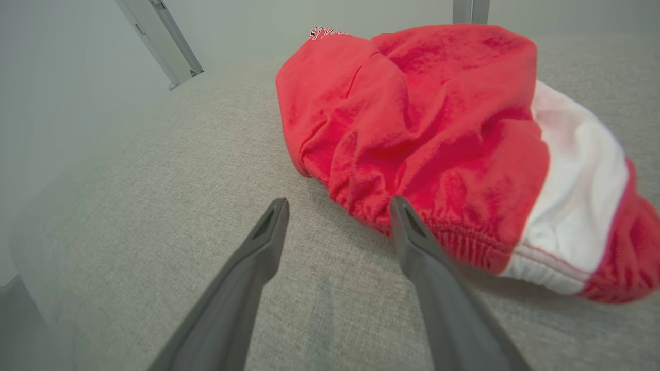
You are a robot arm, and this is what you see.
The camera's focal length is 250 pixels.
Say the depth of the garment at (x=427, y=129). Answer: ~12.4 centimetres.
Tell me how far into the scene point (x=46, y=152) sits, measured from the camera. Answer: ~73.0 centimetres.
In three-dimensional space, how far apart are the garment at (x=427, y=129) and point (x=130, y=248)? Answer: ~25.1 centimetres.
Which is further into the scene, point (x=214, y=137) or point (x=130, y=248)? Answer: Point (x=214, y=137).
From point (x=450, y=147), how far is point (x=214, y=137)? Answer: ~25.2 centimetres.
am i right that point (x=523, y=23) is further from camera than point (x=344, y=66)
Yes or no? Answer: Yes.
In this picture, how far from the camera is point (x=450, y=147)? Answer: ~11.4 centimetres.
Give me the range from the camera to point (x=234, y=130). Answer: ~28.1 centimetres.
